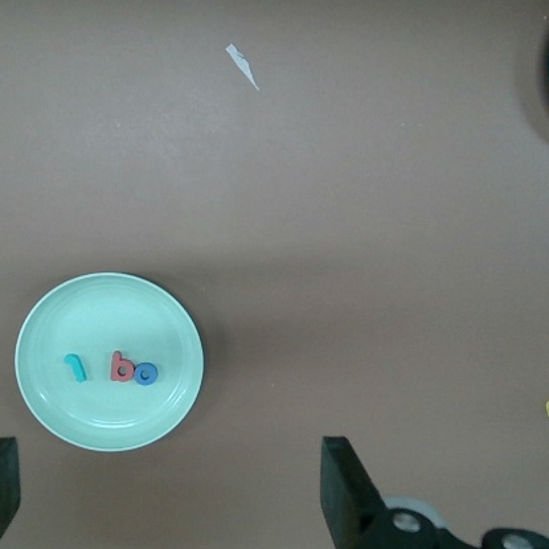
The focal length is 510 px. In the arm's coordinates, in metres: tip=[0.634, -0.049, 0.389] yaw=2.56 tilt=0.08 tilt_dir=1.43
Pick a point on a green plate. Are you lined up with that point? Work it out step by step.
Green plate: at (101, 314)
Going straight down, the gripper lands at: (181, 253)
Offset right in the image ≈ -0.087 m
Offset up in the image ≈ -0.064 m
Image right, in the arm's axes = (cos(yaw), sin(yaw)) = (cos(2.56), sin(2.56)) = (-0.836, 0.549)
Image up, in the arm's axes = (-sin(yaw), cos(yaw)) = (-0.549, -0.836)
Move = offset right × image right + offset up × image up = -0.087 × (-0.836, 0.549) + (-0.064) × (-0.549, -0.836) = (0.108, 0.006) m
New position = tip + move = (0.634, -0.049) + (0.108, 0.006) = (0.742, -0.043) m
Length of the move = √(0.108² + 0.006²) = 0.108 m
Lined up (within 0.02 m)? 0.108 ≥ 0.02, so no
